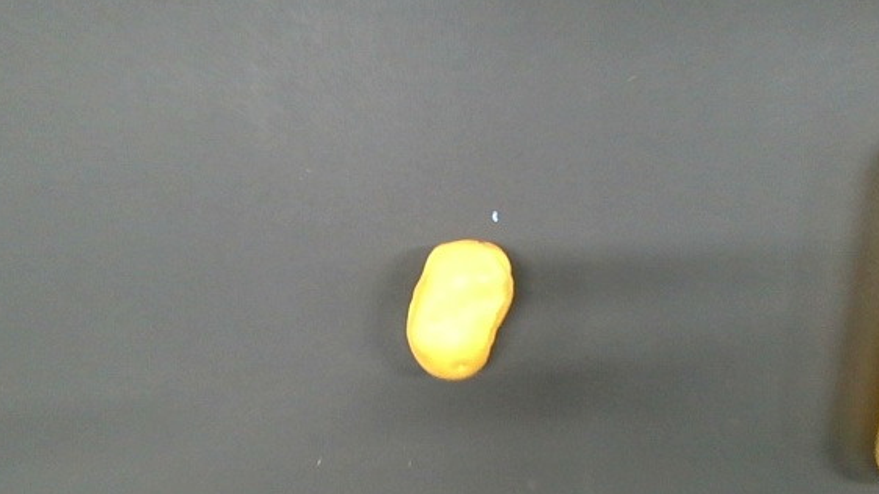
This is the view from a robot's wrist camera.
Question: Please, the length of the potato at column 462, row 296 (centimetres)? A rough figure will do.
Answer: 9 cm.

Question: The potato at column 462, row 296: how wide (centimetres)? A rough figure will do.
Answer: 6 cm.

